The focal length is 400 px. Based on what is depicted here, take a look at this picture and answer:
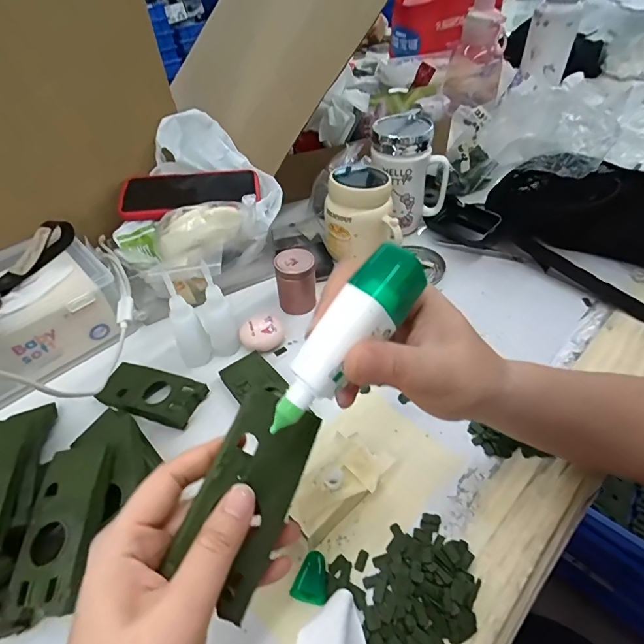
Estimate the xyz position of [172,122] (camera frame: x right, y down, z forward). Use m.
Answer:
(-0.194, -0.260, 0.524)

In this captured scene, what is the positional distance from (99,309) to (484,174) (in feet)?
1.874

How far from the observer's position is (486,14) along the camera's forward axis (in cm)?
70.6

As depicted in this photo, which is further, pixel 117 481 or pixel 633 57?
pixel 633 57

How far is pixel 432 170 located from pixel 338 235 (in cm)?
26.6

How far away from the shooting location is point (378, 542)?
0.306 meters

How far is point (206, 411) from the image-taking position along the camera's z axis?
391 millimetres

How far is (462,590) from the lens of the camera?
10.95 inches

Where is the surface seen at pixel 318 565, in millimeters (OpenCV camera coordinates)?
(-3, 176, 291)

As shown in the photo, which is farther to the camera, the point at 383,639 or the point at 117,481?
the point at 117,481

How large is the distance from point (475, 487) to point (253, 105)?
569 millimetres

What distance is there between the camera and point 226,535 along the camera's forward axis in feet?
0.605

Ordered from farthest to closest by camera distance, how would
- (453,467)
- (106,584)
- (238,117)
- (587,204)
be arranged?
(238,117)
(587,204)
(453,467)
(106,584)

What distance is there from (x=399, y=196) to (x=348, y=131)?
0.169 metres

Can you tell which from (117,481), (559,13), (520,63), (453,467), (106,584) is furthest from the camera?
(520,63)

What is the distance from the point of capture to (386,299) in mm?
185

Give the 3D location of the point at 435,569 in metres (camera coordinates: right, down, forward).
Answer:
(0.081, 0.176, 0.286)

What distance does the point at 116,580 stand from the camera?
0.556ft

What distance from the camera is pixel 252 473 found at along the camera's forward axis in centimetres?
21.2

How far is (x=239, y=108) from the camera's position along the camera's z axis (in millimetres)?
600

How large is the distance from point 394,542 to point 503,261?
38.4 cm

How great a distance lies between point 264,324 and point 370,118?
411 mm

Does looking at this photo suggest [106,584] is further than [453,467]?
No
